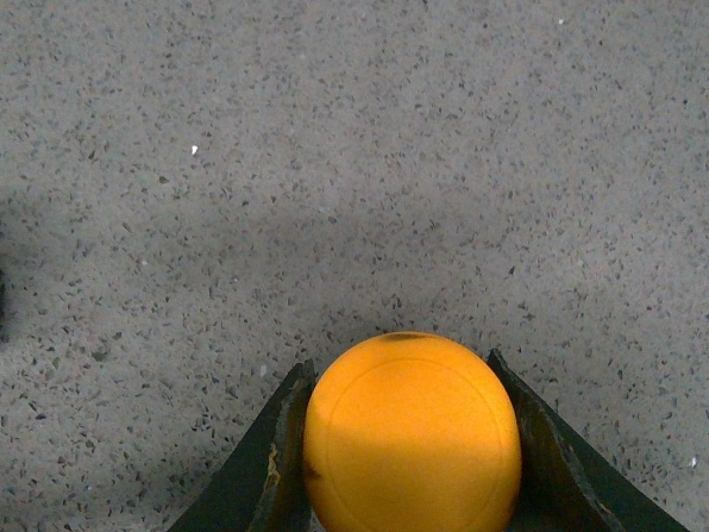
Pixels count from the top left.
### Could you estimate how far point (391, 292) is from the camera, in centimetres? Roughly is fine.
In this image, the depth of point (391, 292) is roughly 17 centimetres.

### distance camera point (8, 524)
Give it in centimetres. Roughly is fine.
Seen from the camera, point (8, 524) lies at a depth of 13 centimetres.

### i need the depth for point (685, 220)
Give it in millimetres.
Looking through the camera, point (685, 220) is about 196 millimetres away.

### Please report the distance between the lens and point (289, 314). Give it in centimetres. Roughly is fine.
Relative to the camera, point (289, 314) sits at a depth of 16 centimetres.

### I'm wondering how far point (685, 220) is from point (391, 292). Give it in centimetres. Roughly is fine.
Measured in 3D, the distance from point (391, 292) to point (685, 220) is 13 centimetres.

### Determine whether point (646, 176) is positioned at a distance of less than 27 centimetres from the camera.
Yes.

